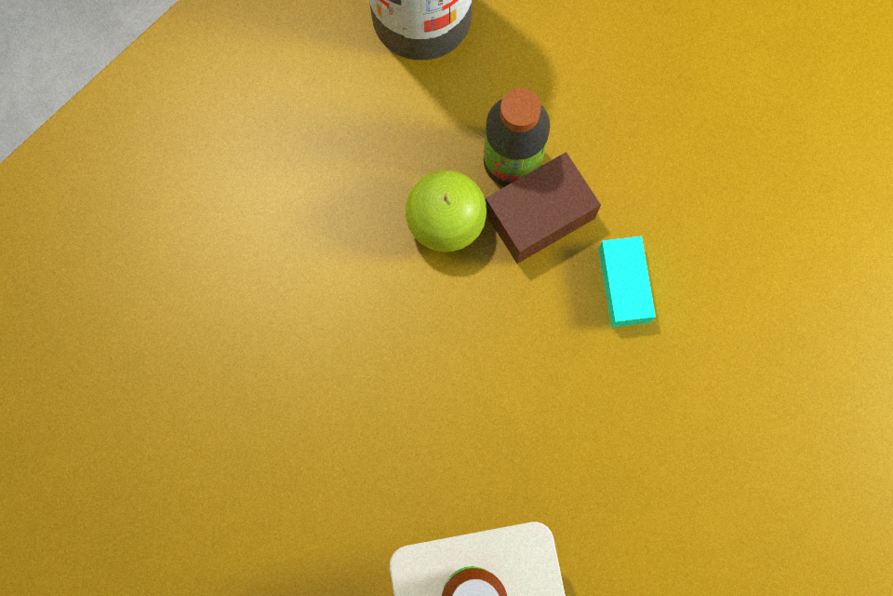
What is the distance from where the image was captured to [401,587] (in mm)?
773

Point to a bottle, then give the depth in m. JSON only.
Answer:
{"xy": [515, 136], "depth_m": 0.829}

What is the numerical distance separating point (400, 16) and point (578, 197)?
0.204 m

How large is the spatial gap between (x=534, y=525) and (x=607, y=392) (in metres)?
0.147

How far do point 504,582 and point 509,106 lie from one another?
0.347m

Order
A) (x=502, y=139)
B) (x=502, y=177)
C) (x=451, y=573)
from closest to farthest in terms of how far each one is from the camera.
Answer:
(x=451, y=573)
(x=502, y=139)
(x=502, y=177)

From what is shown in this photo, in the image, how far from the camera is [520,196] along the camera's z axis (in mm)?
878

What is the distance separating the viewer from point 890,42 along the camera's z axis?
947 millimetres

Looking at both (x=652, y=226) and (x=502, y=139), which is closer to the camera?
(x=502, y=139)

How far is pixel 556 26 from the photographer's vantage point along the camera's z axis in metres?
0.952

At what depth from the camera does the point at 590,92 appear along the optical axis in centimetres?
93.8

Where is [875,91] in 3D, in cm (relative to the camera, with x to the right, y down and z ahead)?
(37.0, -17.7, 93.7)

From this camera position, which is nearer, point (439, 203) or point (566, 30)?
point (439, 203)

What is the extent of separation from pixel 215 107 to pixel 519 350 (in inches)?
13.18

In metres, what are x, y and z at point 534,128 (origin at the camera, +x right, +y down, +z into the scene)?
(0.067, -0.129, 0.827)

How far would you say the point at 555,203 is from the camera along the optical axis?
87.6 cm

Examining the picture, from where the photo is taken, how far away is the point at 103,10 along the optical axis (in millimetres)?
1714

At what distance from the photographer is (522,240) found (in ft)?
2.853
